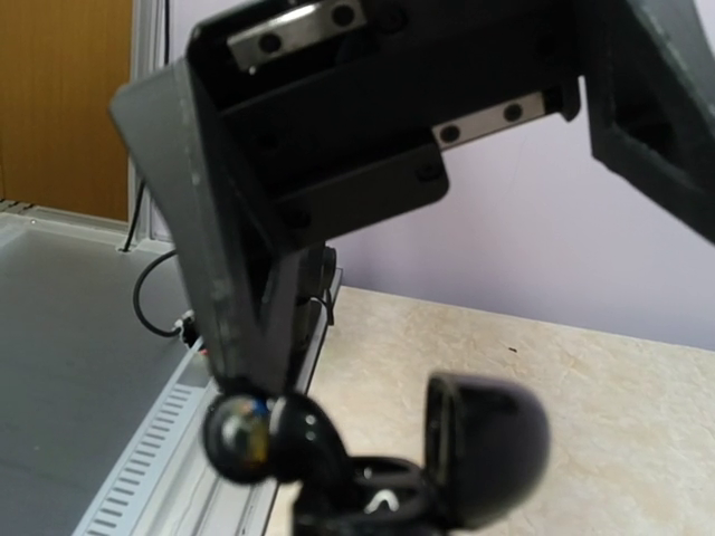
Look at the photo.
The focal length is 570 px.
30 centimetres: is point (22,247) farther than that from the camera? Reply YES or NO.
YES.
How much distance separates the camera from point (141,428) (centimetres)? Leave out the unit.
46.6
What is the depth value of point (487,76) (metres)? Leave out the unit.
0.143
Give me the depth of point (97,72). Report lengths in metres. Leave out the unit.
1.262
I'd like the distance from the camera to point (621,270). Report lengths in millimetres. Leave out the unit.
756
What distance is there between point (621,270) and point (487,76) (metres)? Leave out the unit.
0.705
